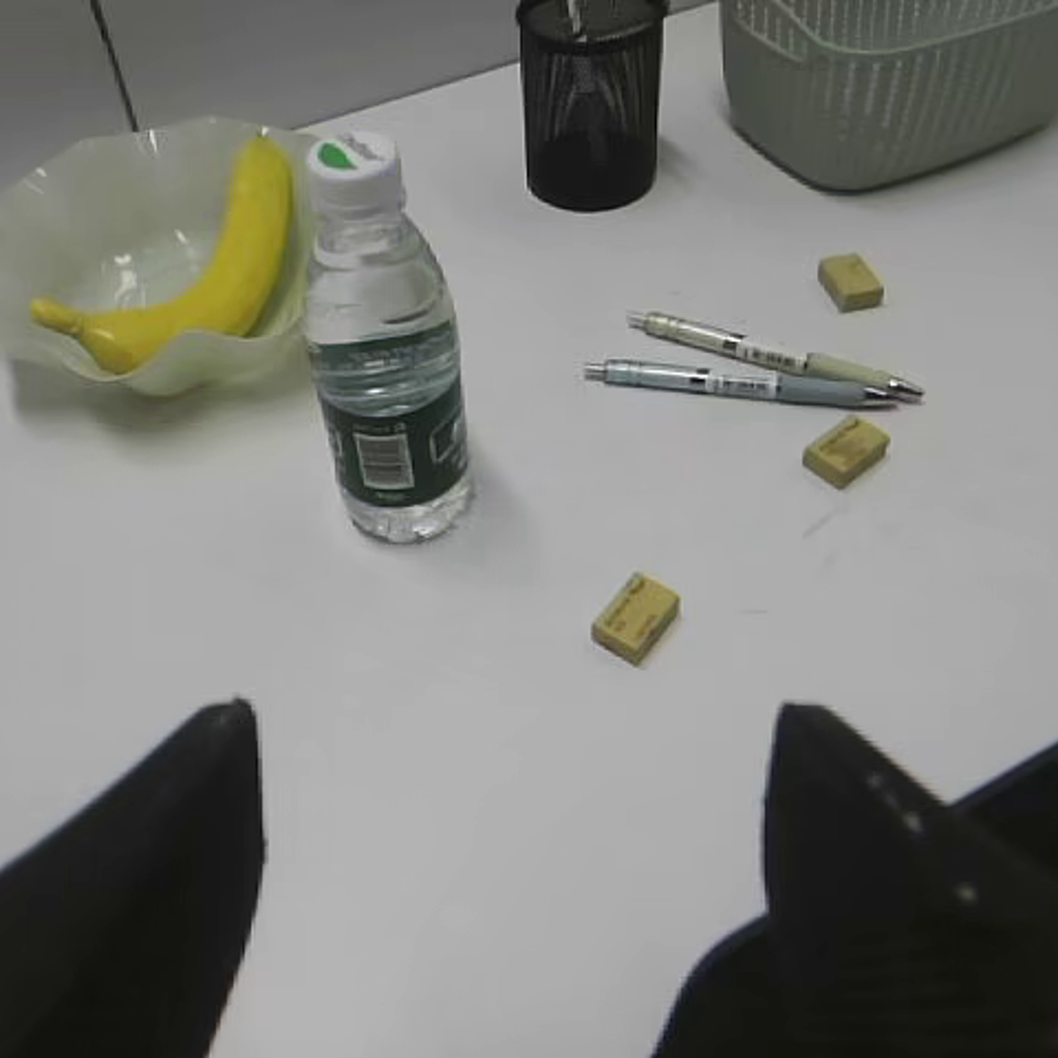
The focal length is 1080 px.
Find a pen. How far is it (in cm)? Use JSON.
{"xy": [657, 325], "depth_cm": 54.5}
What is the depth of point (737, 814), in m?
0.37
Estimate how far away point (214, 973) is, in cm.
10.5
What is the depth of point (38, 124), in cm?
64.1
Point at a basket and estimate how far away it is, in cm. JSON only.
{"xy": [865, 93], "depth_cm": 56.5}
